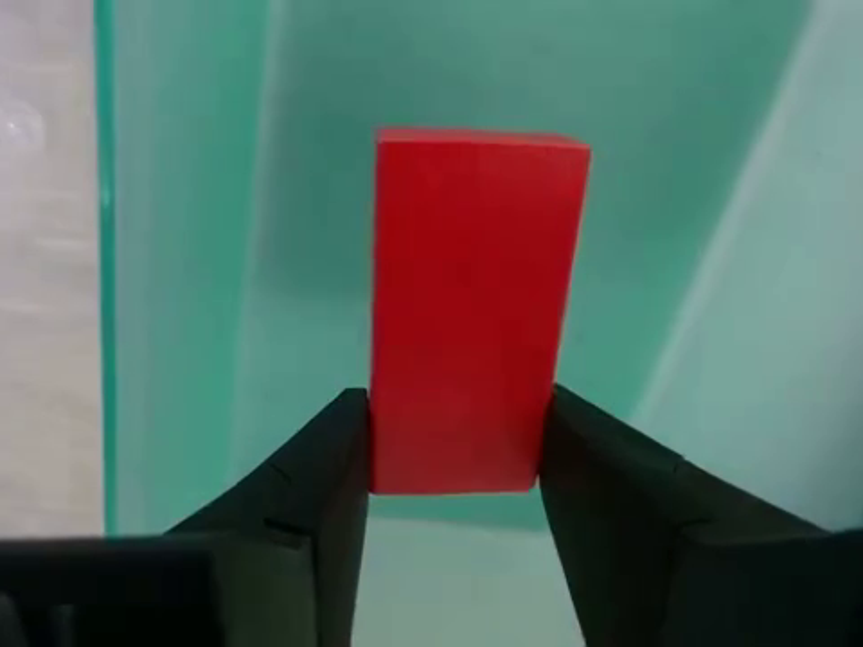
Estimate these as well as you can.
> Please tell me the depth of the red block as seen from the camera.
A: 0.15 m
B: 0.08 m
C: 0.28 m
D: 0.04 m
B
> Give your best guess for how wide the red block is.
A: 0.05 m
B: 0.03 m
B
